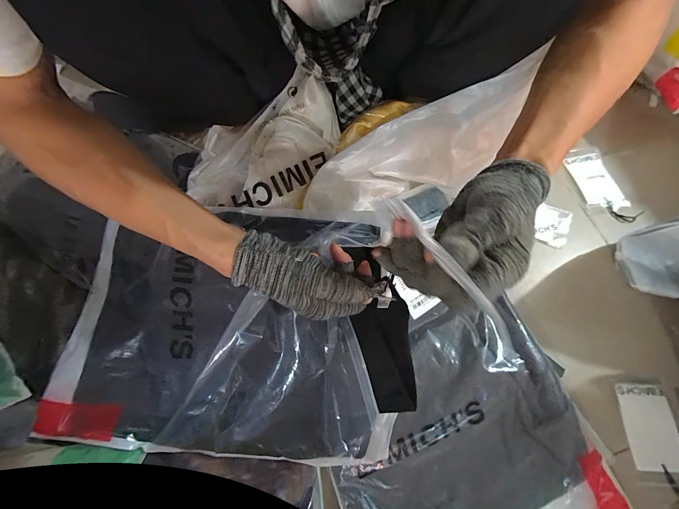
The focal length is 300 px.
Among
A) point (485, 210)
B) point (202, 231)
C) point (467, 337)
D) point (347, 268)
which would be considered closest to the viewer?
point (485, 210)

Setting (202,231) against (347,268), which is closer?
(202,231)

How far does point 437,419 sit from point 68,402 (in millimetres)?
477

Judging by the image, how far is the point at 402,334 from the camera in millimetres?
280

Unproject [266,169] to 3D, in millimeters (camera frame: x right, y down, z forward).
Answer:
(-96, -112, 388)

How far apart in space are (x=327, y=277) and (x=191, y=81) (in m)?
0.398

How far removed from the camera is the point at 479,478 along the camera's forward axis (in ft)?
1.209

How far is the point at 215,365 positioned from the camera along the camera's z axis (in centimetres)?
33.8

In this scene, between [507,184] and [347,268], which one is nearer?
[507,184]

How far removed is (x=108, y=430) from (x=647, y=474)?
2.282ft

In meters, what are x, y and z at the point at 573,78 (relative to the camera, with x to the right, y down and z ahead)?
(0.196, -0.148, 0.250)

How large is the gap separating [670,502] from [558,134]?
48.8 centimetres

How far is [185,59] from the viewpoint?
421mm

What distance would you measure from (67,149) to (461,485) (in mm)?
525

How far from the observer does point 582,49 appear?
251mm

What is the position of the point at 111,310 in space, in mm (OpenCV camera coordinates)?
(-319, 78, 416)

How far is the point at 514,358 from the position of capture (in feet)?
1.303

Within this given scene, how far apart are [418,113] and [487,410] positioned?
371 millimetres

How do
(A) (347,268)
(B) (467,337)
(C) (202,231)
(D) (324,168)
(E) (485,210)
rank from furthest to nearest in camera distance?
(B) (467,337) > (D) (324,168) > (A) (347,268) > (C) (202,231) > (E) (485,210)

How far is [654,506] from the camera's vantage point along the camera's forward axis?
370mm

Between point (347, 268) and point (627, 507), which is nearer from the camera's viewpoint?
point (347, 268)

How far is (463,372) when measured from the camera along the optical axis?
38.9cm

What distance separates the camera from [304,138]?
38.5cm
